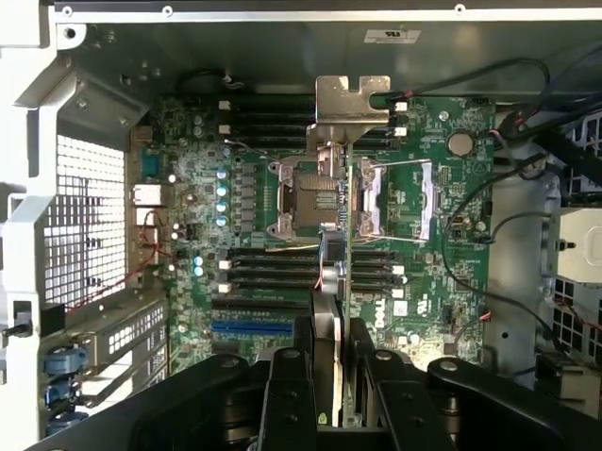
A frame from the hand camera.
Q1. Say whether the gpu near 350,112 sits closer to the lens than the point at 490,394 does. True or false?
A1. False

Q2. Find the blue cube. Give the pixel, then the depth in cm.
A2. Blue cube not found

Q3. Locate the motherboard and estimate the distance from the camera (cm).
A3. 189,197, 32.4 cm

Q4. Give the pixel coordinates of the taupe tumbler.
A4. Not found

